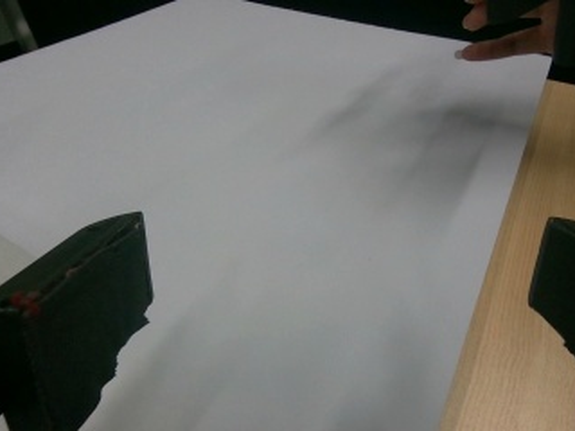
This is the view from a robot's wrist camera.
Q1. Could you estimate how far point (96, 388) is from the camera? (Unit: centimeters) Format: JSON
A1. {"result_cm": 6.8}

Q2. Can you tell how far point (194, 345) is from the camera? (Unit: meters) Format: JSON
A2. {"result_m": 0.182}

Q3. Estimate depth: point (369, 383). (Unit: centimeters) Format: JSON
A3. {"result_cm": 16.8}

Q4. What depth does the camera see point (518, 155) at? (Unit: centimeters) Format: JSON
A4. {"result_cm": 28.9}

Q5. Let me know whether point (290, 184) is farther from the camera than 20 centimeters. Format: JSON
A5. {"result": true}

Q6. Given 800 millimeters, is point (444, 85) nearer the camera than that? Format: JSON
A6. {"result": true}

